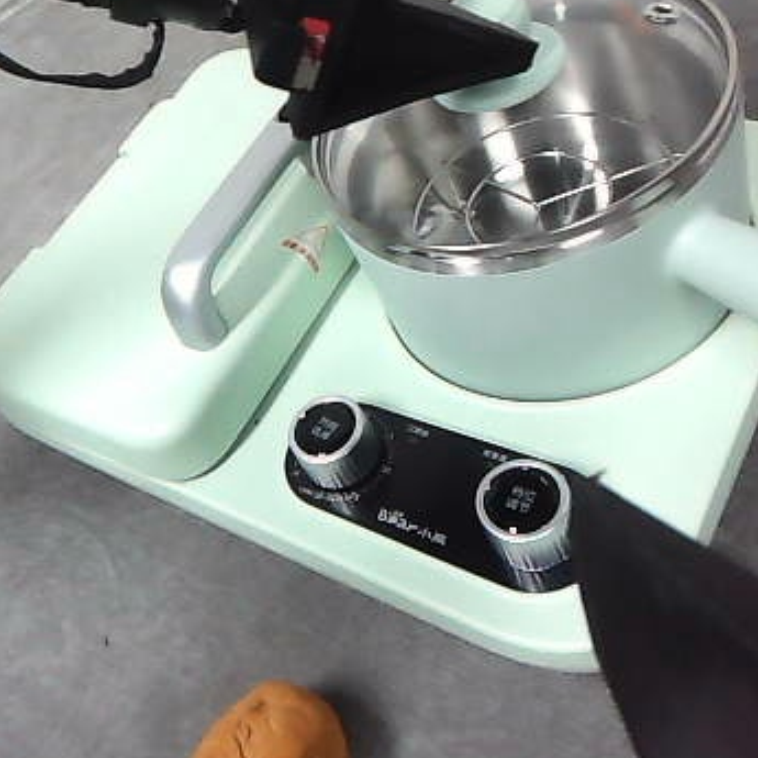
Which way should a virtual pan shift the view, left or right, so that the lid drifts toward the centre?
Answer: Right.
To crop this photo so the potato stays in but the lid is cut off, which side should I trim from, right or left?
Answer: Right.
